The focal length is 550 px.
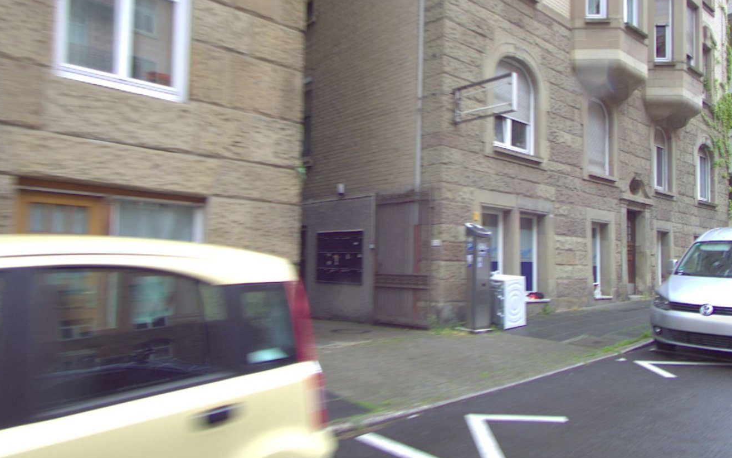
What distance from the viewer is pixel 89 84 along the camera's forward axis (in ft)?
19.2

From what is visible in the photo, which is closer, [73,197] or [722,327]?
[73,197]

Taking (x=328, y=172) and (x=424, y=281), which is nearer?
(x=424, y=281)

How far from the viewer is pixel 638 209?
49.3 feet

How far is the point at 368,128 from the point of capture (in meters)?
11.1

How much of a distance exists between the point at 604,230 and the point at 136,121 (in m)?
11.4

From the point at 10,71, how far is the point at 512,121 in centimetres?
875

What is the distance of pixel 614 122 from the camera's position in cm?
1420

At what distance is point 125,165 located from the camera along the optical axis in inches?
238

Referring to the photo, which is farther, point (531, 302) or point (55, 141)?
point (531, 302)

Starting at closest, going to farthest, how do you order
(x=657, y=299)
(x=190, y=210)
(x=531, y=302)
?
(x=190, y=210) < (x=657, y=299) < (x=531, y=302)

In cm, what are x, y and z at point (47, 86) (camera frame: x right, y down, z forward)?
(-320, -138, 555)

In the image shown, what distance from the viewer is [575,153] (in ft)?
40.8

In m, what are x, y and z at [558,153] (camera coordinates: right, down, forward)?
(4.16, -1.56, 12.01)

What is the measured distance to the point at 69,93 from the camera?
5.67 m

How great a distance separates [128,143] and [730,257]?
9184 millimetres

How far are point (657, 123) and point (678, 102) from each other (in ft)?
2.41

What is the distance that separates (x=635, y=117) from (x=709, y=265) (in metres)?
6.62

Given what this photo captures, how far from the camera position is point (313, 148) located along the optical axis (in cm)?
1250

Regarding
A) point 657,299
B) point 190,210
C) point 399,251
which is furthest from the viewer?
point 399,251

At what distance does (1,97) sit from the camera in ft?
17.4

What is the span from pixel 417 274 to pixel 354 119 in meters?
3.61

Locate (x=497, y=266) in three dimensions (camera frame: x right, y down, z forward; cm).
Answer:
(260, 71, 1090)
